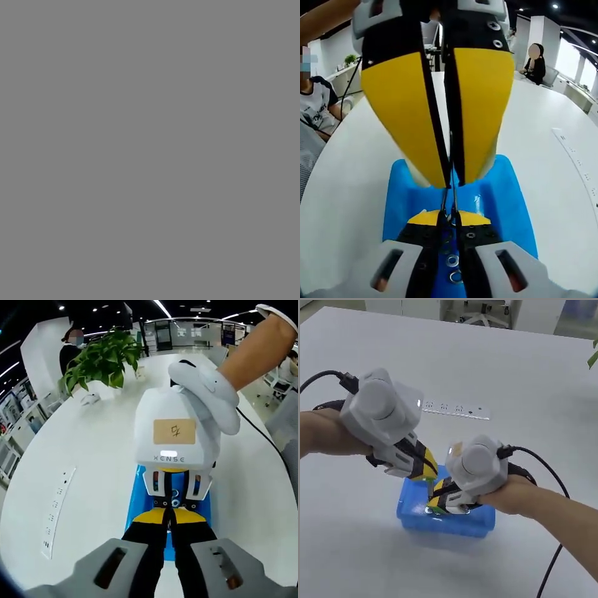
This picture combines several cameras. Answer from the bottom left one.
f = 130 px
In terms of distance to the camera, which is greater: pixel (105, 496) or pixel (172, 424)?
pixel (105, 496)
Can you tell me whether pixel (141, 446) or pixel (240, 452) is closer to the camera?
pixel (141, 446)
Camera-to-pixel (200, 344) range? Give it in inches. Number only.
169.8
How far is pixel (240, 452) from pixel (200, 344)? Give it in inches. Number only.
261.6
